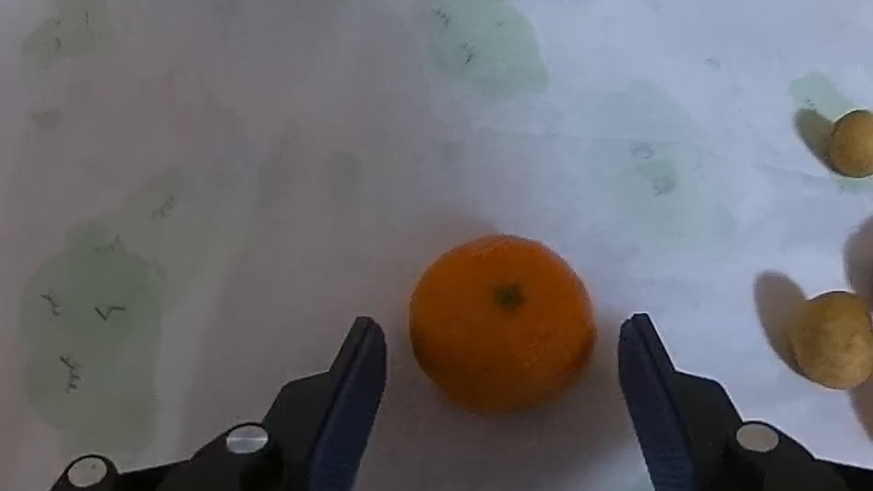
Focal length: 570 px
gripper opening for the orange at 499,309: 37 mm
